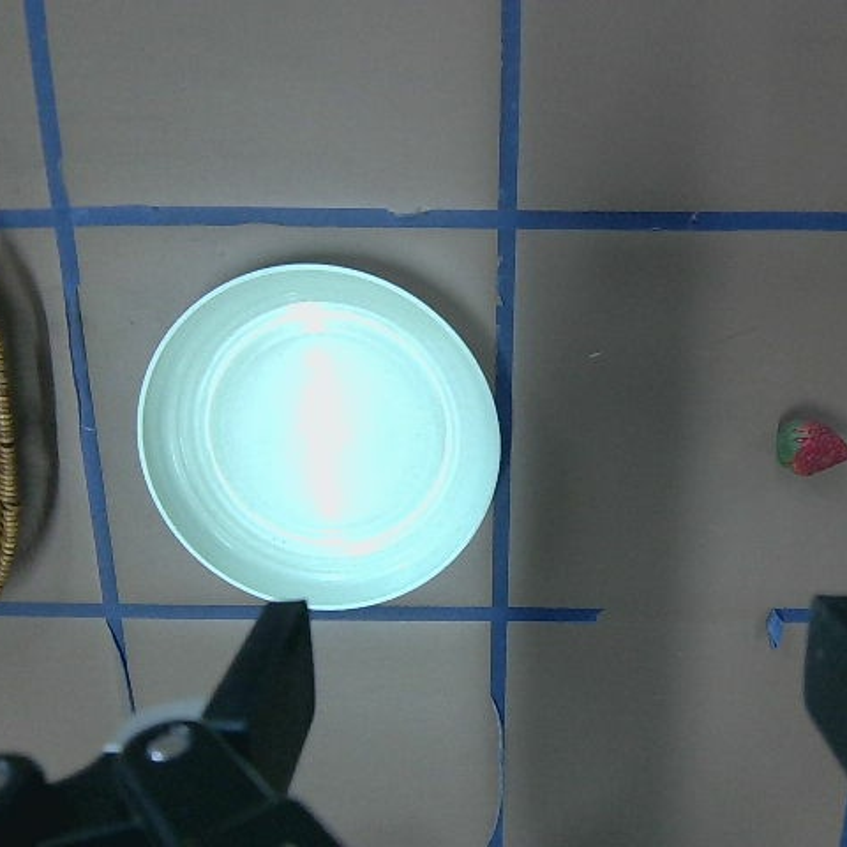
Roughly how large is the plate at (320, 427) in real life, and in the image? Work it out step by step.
True span ~ 19.6 cm
Edges: (138, 436), (498, 436)
Span in pixels = 498 - 138 = 360 px
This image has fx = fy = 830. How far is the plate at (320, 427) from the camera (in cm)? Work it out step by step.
Distance = focal length * true span / span in pixels = 830 * 19.6 / 360 = 45.2 cm
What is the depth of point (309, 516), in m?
0.481
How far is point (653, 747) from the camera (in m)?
0.536
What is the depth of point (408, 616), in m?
0.508
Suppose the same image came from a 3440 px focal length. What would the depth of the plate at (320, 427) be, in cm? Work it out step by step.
Distance = focal length * true span / span in pixels = 3440 * 19.6 / 360 = 187.3 cm
